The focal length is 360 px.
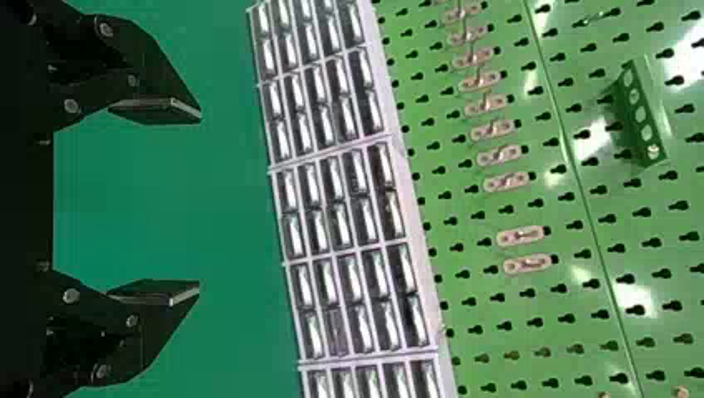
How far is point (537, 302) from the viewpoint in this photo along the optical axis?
612 millimetres

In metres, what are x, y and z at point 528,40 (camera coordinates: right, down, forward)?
(0.325, -0.301, 0.661)

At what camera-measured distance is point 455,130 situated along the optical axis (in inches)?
27.06

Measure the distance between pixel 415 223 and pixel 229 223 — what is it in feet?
0.995

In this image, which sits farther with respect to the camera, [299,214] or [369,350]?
[299,214]

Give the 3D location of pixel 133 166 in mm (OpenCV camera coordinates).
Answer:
(-235, -38, 380)

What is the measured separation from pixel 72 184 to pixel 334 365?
1.399 ft

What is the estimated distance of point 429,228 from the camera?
27.15 inches

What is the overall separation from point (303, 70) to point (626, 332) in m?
0.691

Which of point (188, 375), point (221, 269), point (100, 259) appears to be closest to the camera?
point (100, 259)

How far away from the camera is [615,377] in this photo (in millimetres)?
568

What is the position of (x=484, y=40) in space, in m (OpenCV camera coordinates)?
(0.251, -0.313, 0.688)

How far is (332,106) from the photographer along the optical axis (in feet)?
1.978

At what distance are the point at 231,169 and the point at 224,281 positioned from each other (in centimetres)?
16.8

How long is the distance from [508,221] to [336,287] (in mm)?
330

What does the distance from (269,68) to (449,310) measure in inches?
21.70

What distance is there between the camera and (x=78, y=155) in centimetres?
32.9

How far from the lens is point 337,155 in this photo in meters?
0.591

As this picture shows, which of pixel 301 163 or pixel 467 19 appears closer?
pixel 301 163

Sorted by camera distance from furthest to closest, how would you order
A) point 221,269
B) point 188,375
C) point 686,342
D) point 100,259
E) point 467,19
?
point 467,19, point 686,342, point 221,269, point 188,375, point 100,259

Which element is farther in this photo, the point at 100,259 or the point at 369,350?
the point at 369,350

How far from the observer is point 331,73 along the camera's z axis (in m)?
0.617

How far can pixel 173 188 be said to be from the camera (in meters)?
0.427
